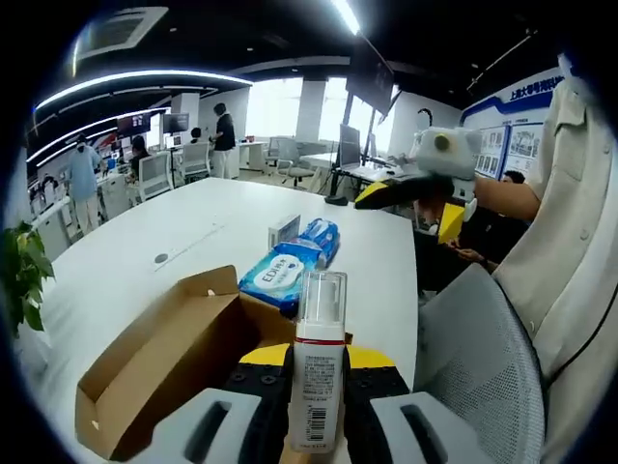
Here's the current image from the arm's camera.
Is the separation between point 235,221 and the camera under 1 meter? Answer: Yep
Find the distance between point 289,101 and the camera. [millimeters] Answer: Around 3840 millimeters.
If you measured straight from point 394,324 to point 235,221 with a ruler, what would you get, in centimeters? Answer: 53.5 centimeters or so.
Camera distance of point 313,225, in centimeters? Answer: Its depth is about 50.5 centimeters.
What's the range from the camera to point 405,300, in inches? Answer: I'd say 15.7 inches.
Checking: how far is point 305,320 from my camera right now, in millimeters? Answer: 107 millimeters from the camera.
